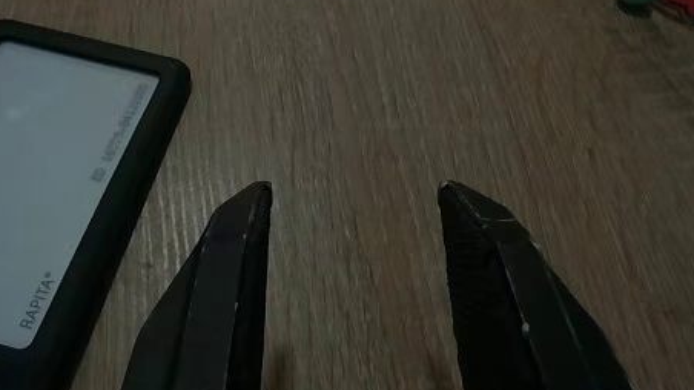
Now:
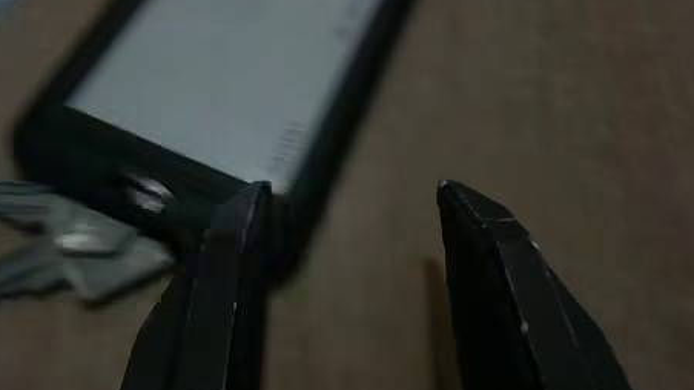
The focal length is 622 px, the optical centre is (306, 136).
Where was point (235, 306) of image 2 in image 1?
on the gripper
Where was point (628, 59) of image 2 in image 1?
[370, 156]
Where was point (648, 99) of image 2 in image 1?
[388, 192]
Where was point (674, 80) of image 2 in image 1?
[412, 171]
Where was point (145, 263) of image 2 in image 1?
out of view
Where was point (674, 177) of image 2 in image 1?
[410, 264]
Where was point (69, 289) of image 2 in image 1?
out of view
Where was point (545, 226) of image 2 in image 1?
[290, 333]
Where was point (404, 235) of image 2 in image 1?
hidden
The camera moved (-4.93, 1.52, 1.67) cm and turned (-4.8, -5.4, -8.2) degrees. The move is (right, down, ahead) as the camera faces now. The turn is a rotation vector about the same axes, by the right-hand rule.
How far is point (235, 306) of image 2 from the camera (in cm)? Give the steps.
In image 1: it moves with the camera, so can't triangulate
Depth by eye ≈ 7.9 cm
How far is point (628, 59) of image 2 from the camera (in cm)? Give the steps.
In image 1: (370, 156)
Lens distortion: small
Without the rotation = (370, 156) rotated by (4.8, 5.4, 8.2) degrees = (430, 117)
Parallax in x = 430 − 628 = -198 px
Pixels from centre = 430 − 306 = 124 px
Depth = (focal length × move right − pixels from centre × move ahead) ÷ parallax = (622 × (-4.93) − 124 × 1.67) ÷ (-198) = (-3066.46 − 207.08) ÷ (-198) = -3273.54 ÷ (-198) = 16.5 cm
